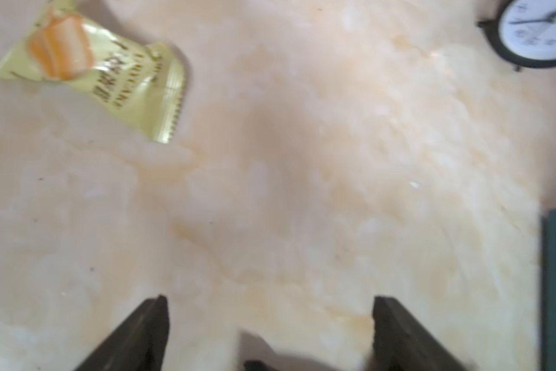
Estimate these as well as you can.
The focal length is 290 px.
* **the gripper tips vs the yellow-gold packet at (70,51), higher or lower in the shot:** lower
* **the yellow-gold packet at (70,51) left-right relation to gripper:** left
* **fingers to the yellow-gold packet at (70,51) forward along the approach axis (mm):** 68
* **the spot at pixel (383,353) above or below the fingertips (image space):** below
